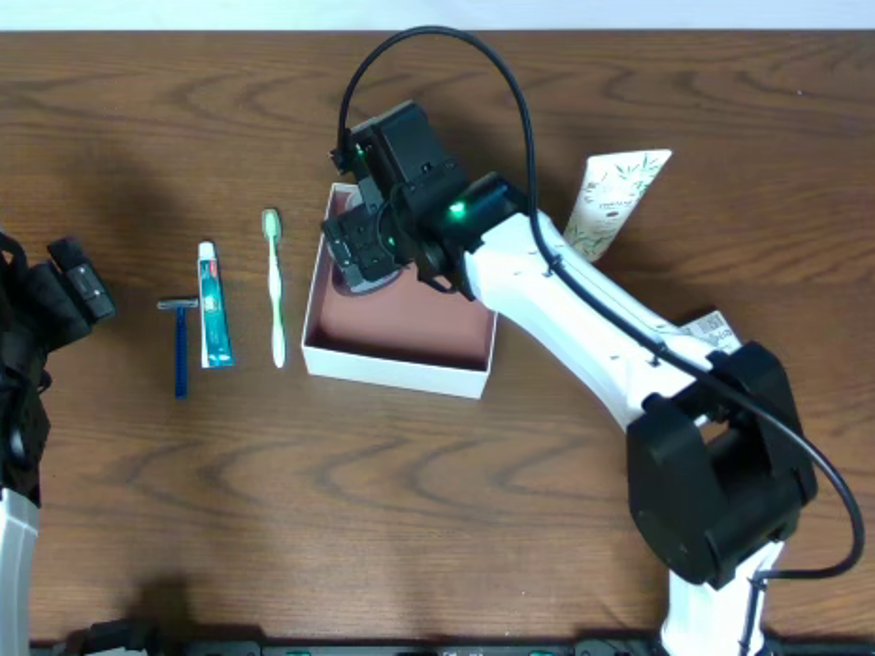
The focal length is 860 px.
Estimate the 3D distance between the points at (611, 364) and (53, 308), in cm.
39.9
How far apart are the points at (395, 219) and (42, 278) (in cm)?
28.3
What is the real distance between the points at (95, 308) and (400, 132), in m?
0.269
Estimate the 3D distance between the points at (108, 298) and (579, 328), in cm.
35.7
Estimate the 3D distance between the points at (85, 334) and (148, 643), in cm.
25.8
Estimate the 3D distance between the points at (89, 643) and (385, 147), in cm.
45.7
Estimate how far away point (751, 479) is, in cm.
50.0
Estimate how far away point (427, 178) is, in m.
0.653
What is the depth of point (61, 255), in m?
0.645
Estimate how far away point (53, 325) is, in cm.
64.2
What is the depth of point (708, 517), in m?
0.481
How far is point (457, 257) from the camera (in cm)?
60.2
